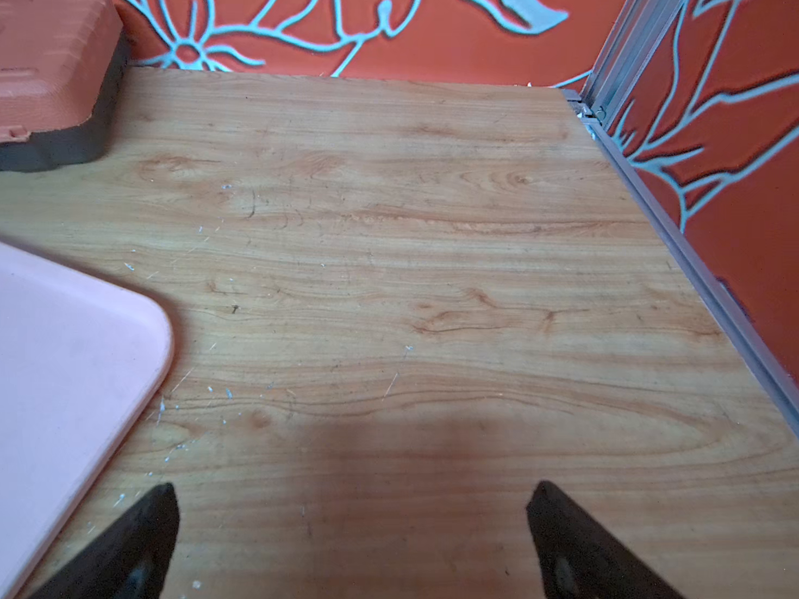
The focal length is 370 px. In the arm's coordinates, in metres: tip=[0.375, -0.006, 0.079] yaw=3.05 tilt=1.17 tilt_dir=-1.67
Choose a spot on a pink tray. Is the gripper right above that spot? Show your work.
Pink tray: pixel (8, 359)
Where the gripper would land: (351, 544)
Offset right in the picture ≈ -0.169 m
Offset up in the picture ≈ 0.068 m
Picture right, in the arm's axes = (cos(yaw), sin(yaw)) = (cos(3.05), sin(3.05)) = (-0.996, 0.091)
Picture up, in the arm's axes = (-sin(yaw), cos(yaw)) = (-0.091, -0.996)
Move = offset right · picture right + offset up · picture up = -0.169 · (-0.996, 0.091) + 0.068 · (-0.091, -0.996) = (0.162, -0.083) m
New position = tip + move = (0.375, -0.006) + (0.162, -0.083) = (0.537, -0.089) m
Distance to move = √(0.162² + (-0.083)²) = 0.182 m
Lined up (within 0.02 m)? 0.182 ≥ 0.02, so no
